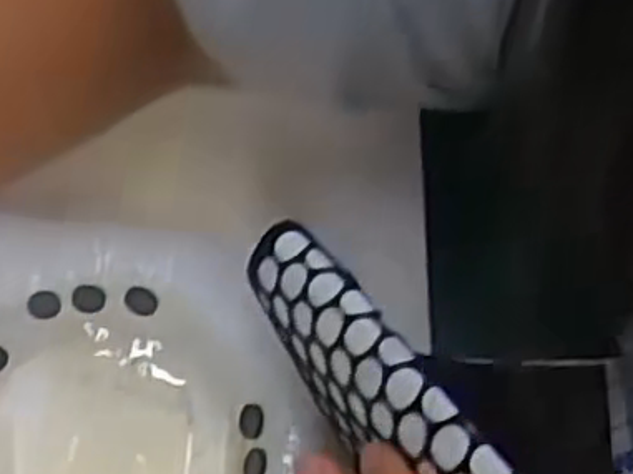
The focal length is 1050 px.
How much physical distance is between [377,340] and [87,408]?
0.408 feet

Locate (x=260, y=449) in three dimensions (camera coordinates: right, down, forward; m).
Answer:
(-0.017, 0.062, 0.304)

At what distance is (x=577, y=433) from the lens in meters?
0.339

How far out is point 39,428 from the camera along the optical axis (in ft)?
1.098

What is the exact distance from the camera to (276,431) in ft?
0.997

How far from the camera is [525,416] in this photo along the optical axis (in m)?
0.342

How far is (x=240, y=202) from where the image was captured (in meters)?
0.381

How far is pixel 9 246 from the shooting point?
1.040 feet

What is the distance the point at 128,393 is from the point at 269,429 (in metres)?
0.059

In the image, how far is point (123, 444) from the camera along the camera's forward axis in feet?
1.097

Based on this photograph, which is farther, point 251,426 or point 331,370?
point 251,426

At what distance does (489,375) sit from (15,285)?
0.514 ft

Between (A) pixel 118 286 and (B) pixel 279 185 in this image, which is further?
(B) pixel 279 185

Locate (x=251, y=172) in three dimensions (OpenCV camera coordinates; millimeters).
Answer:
(-23, -23, 374)

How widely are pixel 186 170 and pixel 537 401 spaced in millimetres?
144

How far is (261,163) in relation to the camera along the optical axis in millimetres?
372

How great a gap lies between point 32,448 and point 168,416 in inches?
1.76

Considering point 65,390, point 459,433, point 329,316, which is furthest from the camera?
point 65,390

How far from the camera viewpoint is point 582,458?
1.098 feet

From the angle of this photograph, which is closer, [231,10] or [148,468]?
[231,10]

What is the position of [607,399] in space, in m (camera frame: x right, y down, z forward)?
(0.096, 0.054, 0.347)

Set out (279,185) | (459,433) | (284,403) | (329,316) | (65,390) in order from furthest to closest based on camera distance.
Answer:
1. (279,185)
2. (65,390)
3. (284,403)
4. (329,316)
5. (459,433)

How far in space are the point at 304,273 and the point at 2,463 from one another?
0.125 meters
